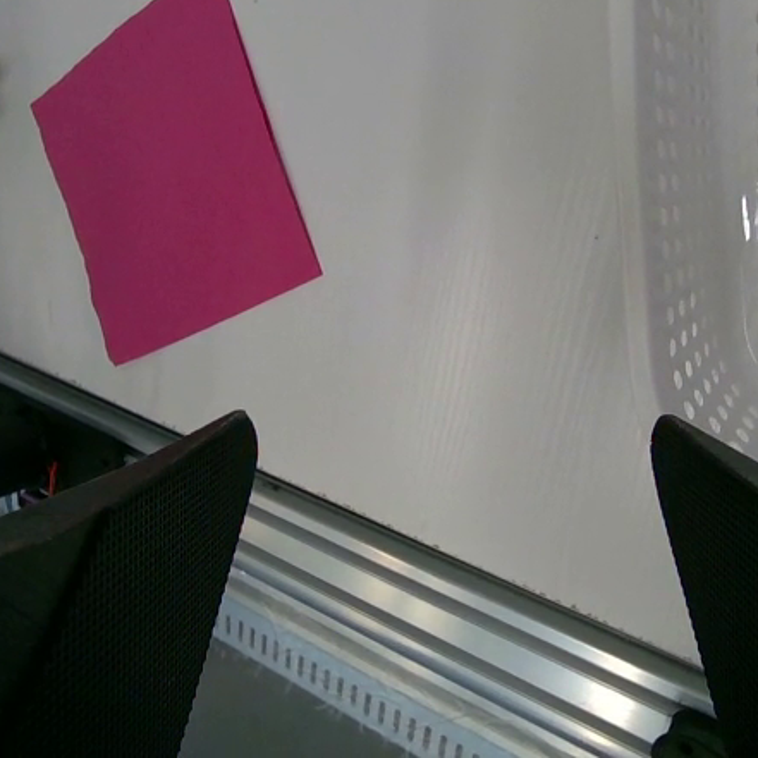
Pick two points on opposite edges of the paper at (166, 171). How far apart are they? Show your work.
Physical span ≈ 20.0 cm
Edge pixels: (118, 30), (218, 322)
Apparent span = √((218 − 118)² + (322 − 30)²) = 309 px
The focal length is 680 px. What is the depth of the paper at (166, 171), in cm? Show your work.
Depth = focal length × physical span / apparent span = 680 × 20.0 / 309 = 44.0 cm
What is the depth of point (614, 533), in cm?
33.4
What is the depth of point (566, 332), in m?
0.327
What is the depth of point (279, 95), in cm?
38.1
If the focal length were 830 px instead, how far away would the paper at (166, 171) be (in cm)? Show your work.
Depth = focal length × physical span / apparent span = 830 × 20.0 / 309 = 53.7 cm
